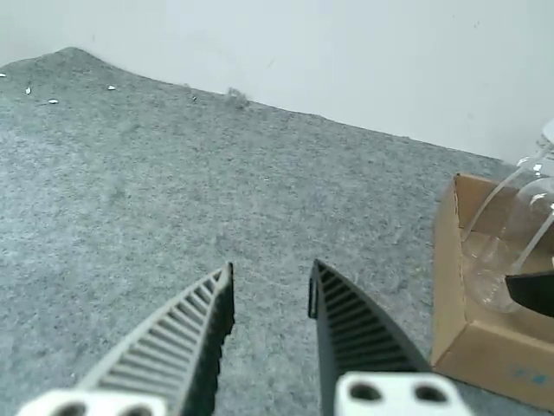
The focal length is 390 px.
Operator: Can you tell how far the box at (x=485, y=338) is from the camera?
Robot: About 205 mm.
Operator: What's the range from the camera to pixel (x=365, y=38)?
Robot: About 416 mm.
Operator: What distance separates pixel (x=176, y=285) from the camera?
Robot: About 262 mm.
